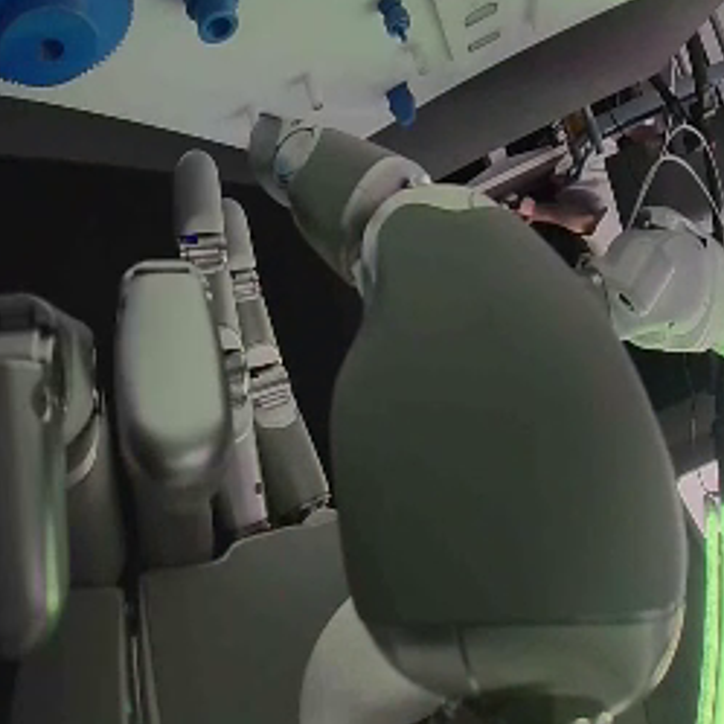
point (161, 111)/point (367, 82) farther from lens: Point (367, 82).
point (30, 123) distance to camera: 0.141 metres.
point (327, 36) depth (from camera): 0.188 metres.
point (475, 126) camera distance: 0.452 metres.
point (399, 77) to point (161, 111) straight line: 0.178 metres.
point (399, 77) observed depth: 0.268 metres.
point (623, 45) z-depth: 0.343 metres.
